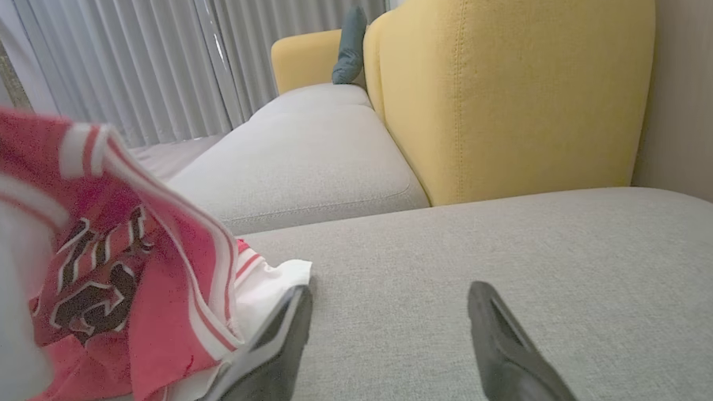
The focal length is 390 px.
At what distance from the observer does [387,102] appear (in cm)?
131.4

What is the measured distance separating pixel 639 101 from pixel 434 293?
0.492 meters

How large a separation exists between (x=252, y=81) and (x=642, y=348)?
387.1 centimetres

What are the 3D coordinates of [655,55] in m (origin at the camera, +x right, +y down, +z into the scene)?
(0.427, -0.208, 0.557)

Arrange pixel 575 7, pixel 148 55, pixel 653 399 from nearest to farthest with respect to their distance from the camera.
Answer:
pixel 653 399 → pixel 575 7 → pixel 148 55

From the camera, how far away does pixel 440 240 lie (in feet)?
1.206

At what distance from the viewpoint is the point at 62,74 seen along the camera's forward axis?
12.072ft

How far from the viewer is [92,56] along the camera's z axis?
363.9 centimetres

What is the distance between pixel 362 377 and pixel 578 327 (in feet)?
0.466

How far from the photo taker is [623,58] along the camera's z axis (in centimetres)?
53.3

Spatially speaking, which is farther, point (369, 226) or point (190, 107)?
point (190, 107)

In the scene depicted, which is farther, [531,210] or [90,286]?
[531,210]

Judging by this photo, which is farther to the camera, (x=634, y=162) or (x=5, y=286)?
(x=634, y=162)

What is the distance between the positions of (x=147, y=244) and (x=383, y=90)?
4.404ft

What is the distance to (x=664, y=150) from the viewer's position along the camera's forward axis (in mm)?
549

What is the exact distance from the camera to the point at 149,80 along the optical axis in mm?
3709

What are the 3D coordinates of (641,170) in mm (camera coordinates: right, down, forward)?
(446, -49, 591)

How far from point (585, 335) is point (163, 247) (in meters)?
0.269

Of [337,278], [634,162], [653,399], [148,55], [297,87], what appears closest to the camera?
[653,399]

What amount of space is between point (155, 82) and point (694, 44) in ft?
13.053

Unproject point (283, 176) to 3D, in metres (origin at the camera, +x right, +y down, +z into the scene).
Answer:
(-0.132, -0.041, 0.741)

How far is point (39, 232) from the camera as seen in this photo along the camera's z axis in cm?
20.5

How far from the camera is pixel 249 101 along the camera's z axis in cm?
379.5
